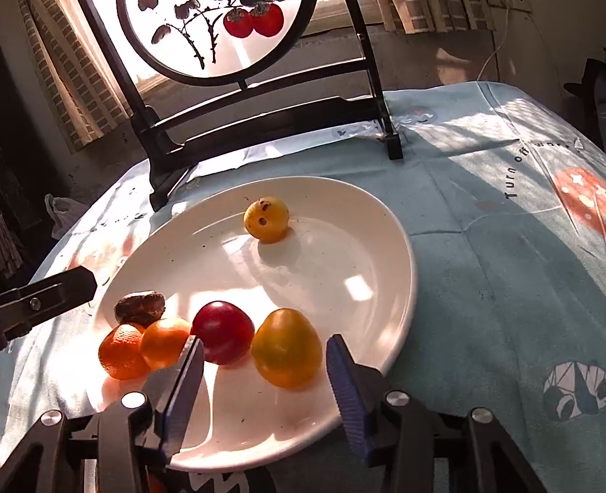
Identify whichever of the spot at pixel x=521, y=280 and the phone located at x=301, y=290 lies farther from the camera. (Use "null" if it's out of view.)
null
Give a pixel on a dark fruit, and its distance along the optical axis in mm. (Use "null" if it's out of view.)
x=139, y=308, 190 mm
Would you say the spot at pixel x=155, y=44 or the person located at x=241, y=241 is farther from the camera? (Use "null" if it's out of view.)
null
